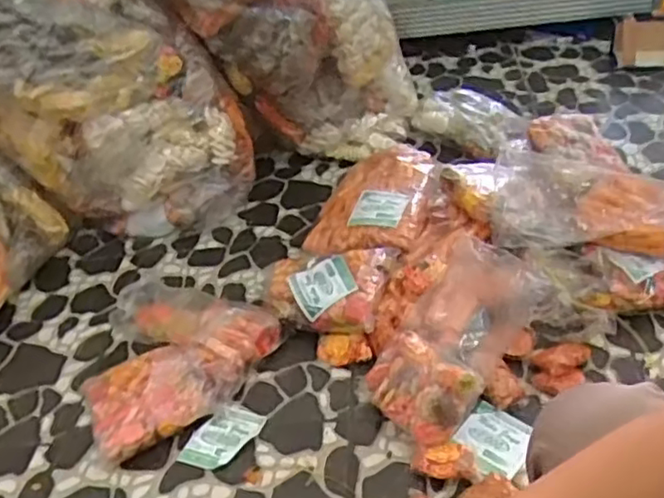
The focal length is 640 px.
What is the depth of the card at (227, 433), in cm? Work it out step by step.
Edge pixels: (176, 459), (266, 417)
Actual size ~ 13.7 cm
Apparent size = sqrt((266 - 176)**2 + (459 - 417)**2) = 99 px
Distance from the camera = focal length * actual size / apparent size = 640 * 13.7 / 99 = 88.6 cm
